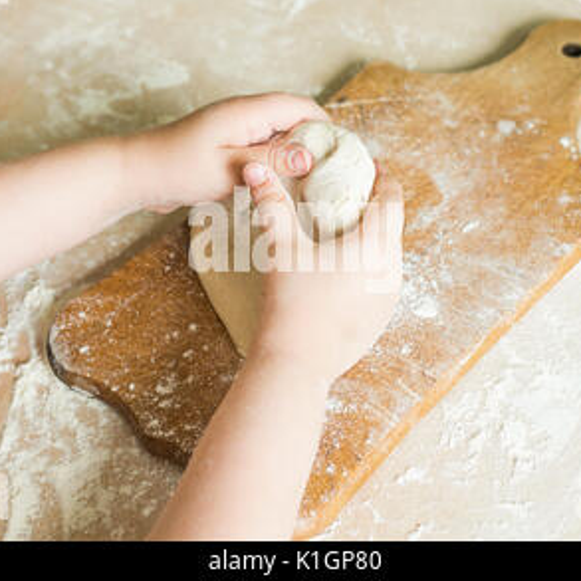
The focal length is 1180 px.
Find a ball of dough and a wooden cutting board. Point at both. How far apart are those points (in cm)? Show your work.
Ball of dough: at (334, 177), depth ≈ 61.4 cm
Wooden cutting board: at (453, 258), depth ≈ 65.6 cm
Offset in the image plane ≈ 7.9 cm
Depth offset = 65.6 − 61.4 = 4.2 cm
Distance = √(offset in the image plane² + depth offset²) = √(7.9² + 4.2²) = 8.9 cm
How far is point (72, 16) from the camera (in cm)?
82.1
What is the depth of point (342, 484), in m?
0.580
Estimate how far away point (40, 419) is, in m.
0.615
